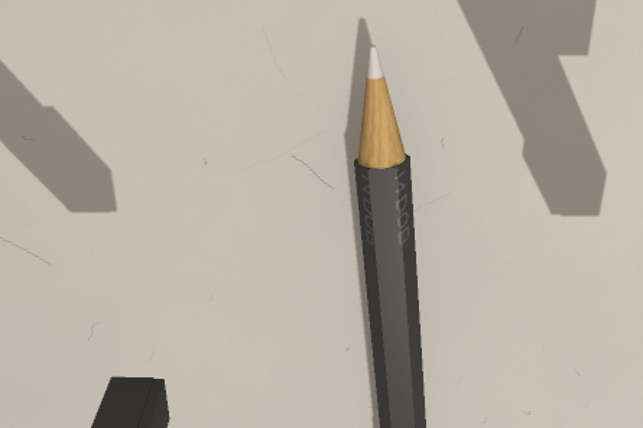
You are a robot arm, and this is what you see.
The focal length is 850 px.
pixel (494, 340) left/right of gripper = Right.
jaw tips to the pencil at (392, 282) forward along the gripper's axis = 28 millimetres.
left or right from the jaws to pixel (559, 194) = Right.
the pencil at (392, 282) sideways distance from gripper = Left by 2 millimetres.
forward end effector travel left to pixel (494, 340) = 38 millimetres.
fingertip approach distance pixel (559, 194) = 38 millimetres.
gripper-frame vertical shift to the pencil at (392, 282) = Up by 7 millimetres.
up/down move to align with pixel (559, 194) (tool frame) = Up by 22 millimetres.
